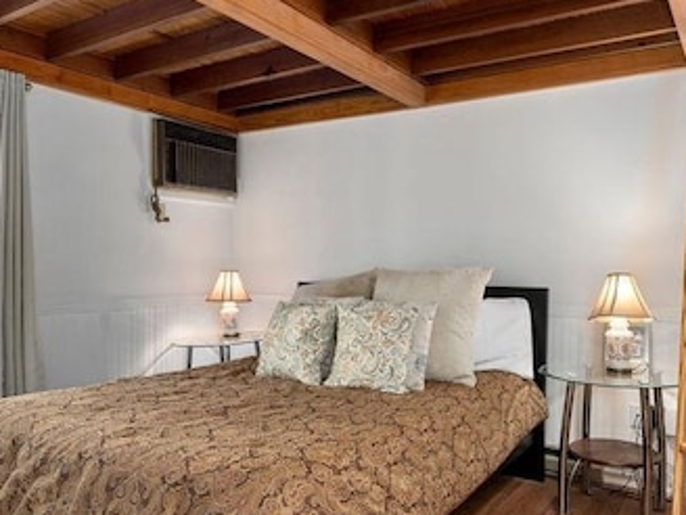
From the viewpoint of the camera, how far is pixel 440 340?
2863mm

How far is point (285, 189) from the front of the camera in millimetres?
4390

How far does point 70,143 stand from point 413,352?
2.32m

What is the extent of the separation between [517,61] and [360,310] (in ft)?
5.67

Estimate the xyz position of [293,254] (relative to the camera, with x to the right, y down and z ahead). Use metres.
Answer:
(-0.34, -0.02, 4.33)

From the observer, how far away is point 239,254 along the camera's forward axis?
15.1 feet

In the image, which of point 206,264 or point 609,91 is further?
point 206,264

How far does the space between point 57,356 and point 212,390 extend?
139 cm

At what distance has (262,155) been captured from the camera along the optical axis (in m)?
4.53

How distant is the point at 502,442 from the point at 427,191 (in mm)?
1725

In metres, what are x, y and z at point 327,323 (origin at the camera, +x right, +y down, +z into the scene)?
(-0.07, 0.31, 2.89)

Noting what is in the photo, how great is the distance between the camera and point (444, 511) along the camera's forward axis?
6.71 ft

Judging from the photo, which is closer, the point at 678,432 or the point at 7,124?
the point at 678,432

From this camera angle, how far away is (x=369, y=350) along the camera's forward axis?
2684 millimetres

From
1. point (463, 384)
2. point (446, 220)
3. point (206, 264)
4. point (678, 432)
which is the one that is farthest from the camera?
point (206, 264)

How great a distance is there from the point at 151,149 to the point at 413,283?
2010 millimetres

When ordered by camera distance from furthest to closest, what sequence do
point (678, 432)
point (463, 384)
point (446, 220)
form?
1. point (446, 220)
2. point (463, 384)
3. point (678, 432)

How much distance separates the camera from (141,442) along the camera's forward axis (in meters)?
1.85

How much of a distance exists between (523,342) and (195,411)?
1734 millimetres

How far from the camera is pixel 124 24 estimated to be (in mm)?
2955

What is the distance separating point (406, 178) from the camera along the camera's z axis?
3858 millimetres

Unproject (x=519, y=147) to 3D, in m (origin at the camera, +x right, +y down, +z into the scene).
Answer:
(1.00, -0.62, 3.45)

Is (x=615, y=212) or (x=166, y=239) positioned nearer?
(x=615, y=212)
